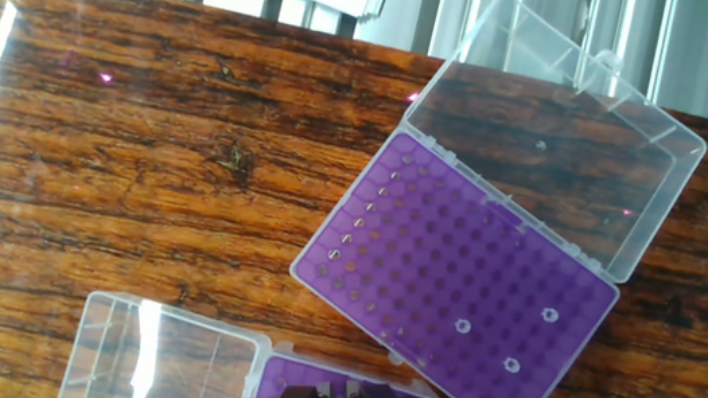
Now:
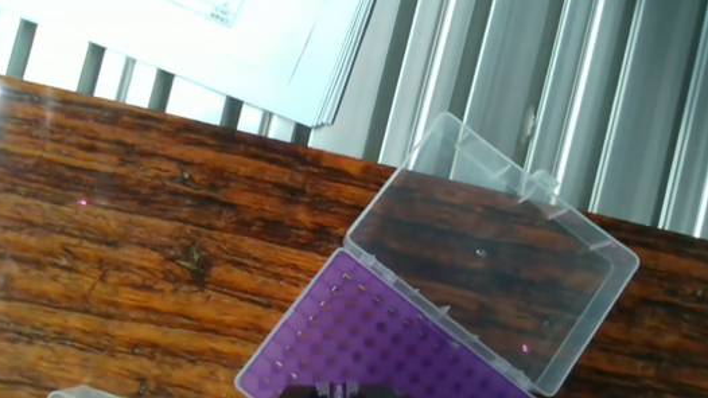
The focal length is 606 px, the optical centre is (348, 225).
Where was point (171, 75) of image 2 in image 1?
out of view
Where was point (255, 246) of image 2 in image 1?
[299, 145]
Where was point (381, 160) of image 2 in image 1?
[431, 53]
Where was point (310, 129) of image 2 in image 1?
[355, 21]
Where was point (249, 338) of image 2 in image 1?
[295, 241]
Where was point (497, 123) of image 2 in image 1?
[552, 11]
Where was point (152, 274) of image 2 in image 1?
[192, 175]
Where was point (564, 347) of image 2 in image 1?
[629, 242]
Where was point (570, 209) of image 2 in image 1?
[632, 97]
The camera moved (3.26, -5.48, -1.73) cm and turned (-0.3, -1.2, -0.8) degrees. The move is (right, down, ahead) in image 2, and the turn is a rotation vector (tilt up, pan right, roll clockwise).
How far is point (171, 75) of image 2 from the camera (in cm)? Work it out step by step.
Same point in image 1: out of view, so can't triangulate
Depth ≈ 33.3 cm
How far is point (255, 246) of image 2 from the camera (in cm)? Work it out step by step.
Same point in image 1: (299, 145)
Lens distortion: small
Corrected for the turn = (299, 145) rotated by (0.3, 1.2, 0.8) degrees = (313, 141)
Disparity in y = 141 - 246 = -105 px
Pixels from centre = 141 - 225 = -84 px
Depth = (focal length * move down - pixels from centre * move ahead) / disparity = (606 * (-5.48) - (-84) * (-1.73)) / (-105) = (-3320.88 - 145.32) / (-105) = -3466.2 / (-105) = 33.0 cm
